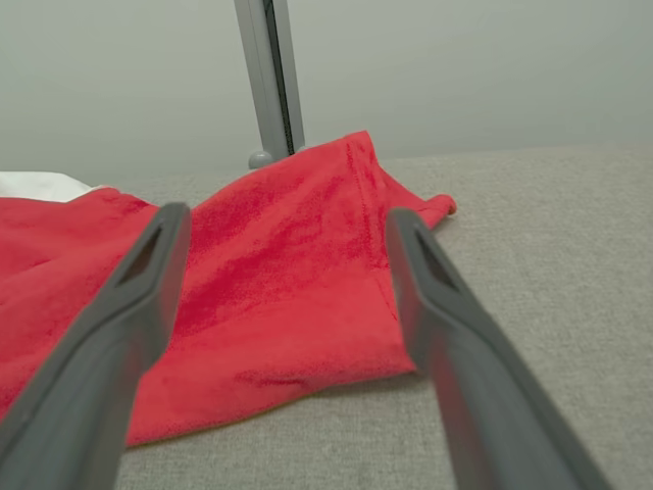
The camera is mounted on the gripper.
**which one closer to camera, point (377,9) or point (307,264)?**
point (307,264)

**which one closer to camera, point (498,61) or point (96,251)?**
point (96,251)

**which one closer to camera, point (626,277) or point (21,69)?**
point (626,277)

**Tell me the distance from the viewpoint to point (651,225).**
about 12.4 inches

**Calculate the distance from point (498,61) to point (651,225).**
about 15.5 inches

